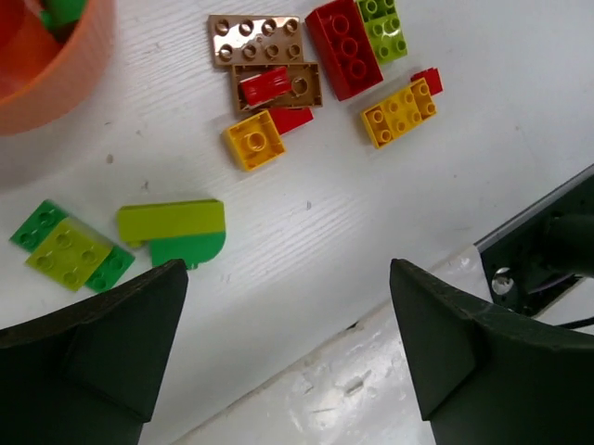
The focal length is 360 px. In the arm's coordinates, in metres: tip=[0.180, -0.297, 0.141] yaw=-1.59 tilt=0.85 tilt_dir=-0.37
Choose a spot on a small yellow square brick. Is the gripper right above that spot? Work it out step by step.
Small yellow square brick: at (253, 139)
Going straight down, the gripper lands at: (228, 232)
Offset right in the picture ≈ 0.015 m
Offset up in the picture ≈ 0.066 m
Picture right, in the arm's axes = (cos(yaw), sin(yaw)) = (cos(-1.59), sin(-1.59)) = (-0.019, -1.000)
Picture up, in the arm's axes = (-sin(yaw), cos(yaw)) = (1.000, -0.019)
Move = offset right · picture right + offset up · picture up = 0.015 · (-0.019, -1.000) + 0.066 · (1.000, -0.019) = (0.066, -0.016) m
New position = tip + move = (0.180, -0.297) + (0.066, -0.016) = (0.246, -0.313) m
Length of the move = √(0.066² + (-0.016)²) = 0.068 m
Lined up (within 0.02 m)? 0.068 ≥ 0.02, so no
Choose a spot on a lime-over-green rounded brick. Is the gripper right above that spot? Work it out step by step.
Lime-over-green rounded brick: at (176, 229)
Going straight down, the gripper lands at: (228, 232)
Offset right in the picture ≈ -0.038 m
Offset up in the picture ≈ 0.007 m
Picture right, in the arm's axes = (cos(yaw), sin(yaw)) = (cos(-1.59), sin(-1.59)) = (-0.019, -1.000)
Picture up, in the arm's axes = (-sin(yaw), cos(yaw)) = (1.000, -0.019)
Move = offset right · picture right + offset up · picture up = -0.038 · (-0.019, -1.000) + 0.007 · (1.000, -0.019) = (0.008, 0.038) m
New position = tip + move = (0.180, -0.297) + (0.008, 0.038) = (0.188, -0.259) m
Length of the move = √(0.008² + 0.038²) = 0.039 m
Lined up (within 0.02 m)? 0.039 ≥ 0.02, so no
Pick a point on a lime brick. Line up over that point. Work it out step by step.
Lime brick: at (382, 28)
Going straight down, the gripper lands at: (228, 232)
Offset right in the picture ≈ 0.110 m
Offset up in the picture ≈ 0.150 m
Picture right, in the arm's axes = (cos(yaw), sin(yaw)) = (cos(-1.59), sin(-1.59)) = (-0.019, -1.000)
Picture up, in the arm's axes = (-sin(yaw), cos(yaw)) = (1.000, -0.019)
Move = offset right · picture right + offset up · picture up = 0.110 · (-0.019, -1.000) + 0.150 · (1.000, -0.019) = (0.148, -0.113) m
New position = tip + move = (0.180, -0.297) + (0.148, -0.113) = (0.328, -0.410) m
Length of the move = √(0.148² + (-0.113)²) = 0.186 m
Lined up before moving (within 0.02 m)? 0.186 ≥ 0.02, so no
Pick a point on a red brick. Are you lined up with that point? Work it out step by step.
Red brick: at (344, 47)
Going straight down, the gripper lands at: (228, 232)
Offset right in the picture ≈ 0.083 m
Offset up in the picture ≈ 0.136 m
Picture right, in the arm's axes = (cos(yaw), sin(yaw)) = (cos(-1.59), sin(-1.59)) = (-0.019, -1.000)
Picture up, in the arm's axes = (-sin(yaw), cos(yaw)) = (1.000, -0.019)
Move = offset right · picture right + offset up · picture up = 0.083 · (-0.019, -1.000) + 0.136 · (1.000, -0.019) = (0.134, -0.086) m
New position = tip + move = (0.180, -0.297) + (0.134, -0.086) = (0.314, -0.383) m
Length of the move = √(0.134² + (-0.086)²) = 0.159 m
Lined up (within 0.02 m)? 0.159 ≥ 0.02, so no
